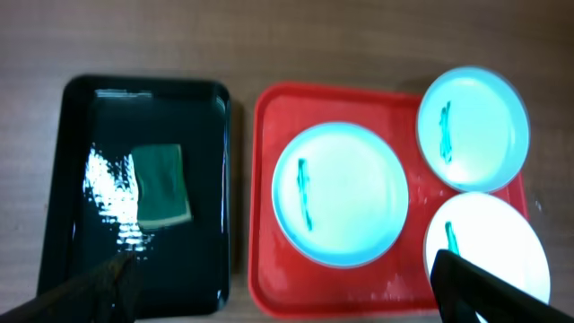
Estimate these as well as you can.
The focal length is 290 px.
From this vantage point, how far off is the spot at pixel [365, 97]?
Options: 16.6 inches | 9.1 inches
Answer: 16.6 inches
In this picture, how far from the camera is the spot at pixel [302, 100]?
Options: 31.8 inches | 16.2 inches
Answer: 16.2 inches
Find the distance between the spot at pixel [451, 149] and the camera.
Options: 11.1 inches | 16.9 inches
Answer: 16.9 inches
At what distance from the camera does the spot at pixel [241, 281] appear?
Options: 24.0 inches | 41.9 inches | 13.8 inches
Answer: 13.8 inches
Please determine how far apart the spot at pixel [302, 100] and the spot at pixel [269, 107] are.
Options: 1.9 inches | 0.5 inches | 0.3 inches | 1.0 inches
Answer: 1.9 inches
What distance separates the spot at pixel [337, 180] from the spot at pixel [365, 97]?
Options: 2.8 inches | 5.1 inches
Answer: 5.1 inches
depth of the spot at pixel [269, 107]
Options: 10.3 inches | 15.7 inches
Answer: 15.7 inches
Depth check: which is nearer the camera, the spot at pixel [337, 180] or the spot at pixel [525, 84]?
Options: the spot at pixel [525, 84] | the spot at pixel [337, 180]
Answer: the spot at pixel [337, 180]
